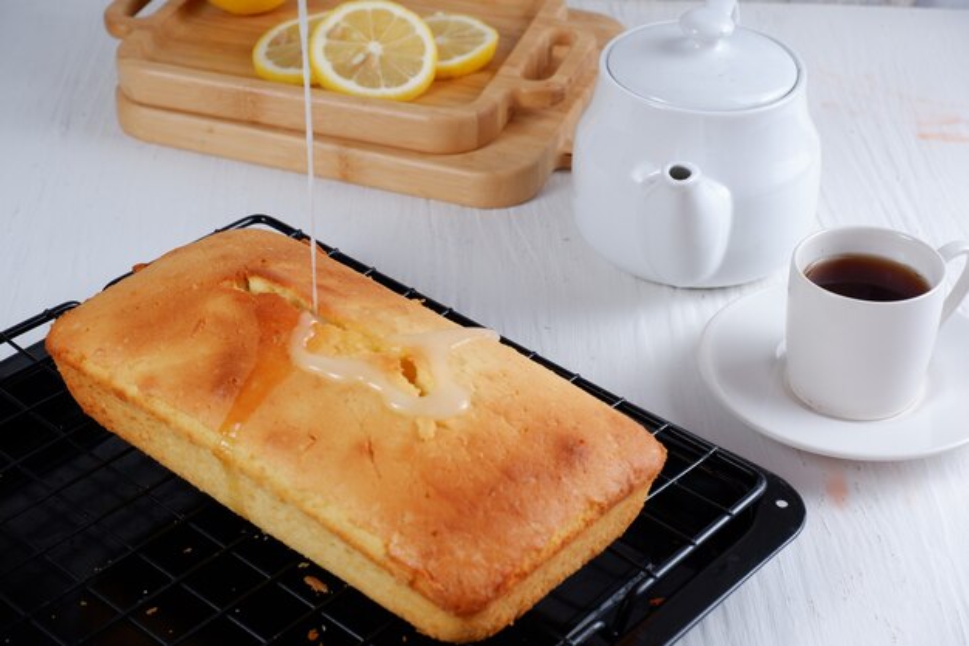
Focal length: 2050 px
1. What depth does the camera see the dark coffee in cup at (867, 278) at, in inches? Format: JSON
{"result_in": 33.6}
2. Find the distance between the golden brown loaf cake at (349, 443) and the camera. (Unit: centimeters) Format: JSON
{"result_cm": 76.1}
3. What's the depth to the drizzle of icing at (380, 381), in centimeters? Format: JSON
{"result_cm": 78.0}
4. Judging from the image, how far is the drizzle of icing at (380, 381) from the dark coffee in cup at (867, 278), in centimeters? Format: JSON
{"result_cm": 21.7}
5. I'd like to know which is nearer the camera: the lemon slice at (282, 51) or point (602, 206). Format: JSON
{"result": "point (602, 206)"}
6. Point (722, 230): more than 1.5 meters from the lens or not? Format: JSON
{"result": false}
